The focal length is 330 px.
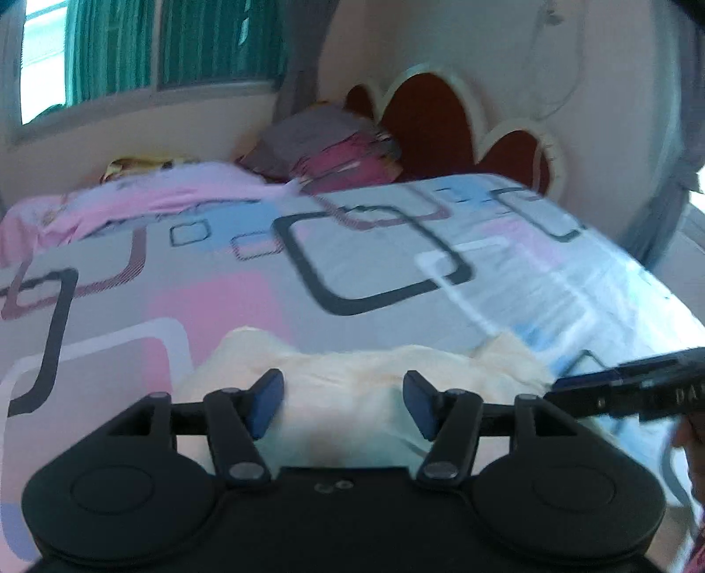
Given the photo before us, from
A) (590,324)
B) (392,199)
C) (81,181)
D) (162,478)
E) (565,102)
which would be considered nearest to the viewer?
(162,478)

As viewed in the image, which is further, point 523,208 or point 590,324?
point 523,208

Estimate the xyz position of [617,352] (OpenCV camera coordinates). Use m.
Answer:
(0.389, 0.080, 0.345)

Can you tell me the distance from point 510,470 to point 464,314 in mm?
339

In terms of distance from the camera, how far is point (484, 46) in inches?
38.92

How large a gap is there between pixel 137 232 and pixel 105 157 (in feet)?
4.307

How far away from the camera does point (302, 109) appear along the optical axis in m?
1.645

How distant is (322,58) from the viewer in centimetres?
151.7

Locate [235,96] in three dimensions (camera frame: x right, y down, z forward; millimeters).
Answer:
(-598, -1087, 1462)

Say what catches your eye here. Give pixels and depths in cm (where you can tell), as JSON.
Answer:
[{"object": "pink blanket", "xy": [145, 199], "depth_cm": 56.5}, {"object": "dark red scalloped headboard", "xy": [432, 119], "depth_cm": 129.9}, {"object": "bed", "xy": [375, 274], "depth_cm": 42.2}, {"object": "garment", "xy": [352, 375]}]

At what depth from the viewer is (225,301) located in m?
0.347

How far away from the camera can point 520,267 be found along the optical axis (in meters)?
0.484

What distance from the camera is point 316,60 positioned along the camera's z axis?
1.497 meters

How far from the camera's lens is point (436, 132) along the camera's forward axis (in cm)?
130.3

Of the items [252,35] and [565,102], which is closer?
[565,102]

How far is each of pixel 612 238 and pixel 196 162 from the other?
1817 mm

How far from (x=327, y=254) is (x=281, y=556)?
419mm

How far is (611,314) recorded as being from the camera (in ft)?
1.366
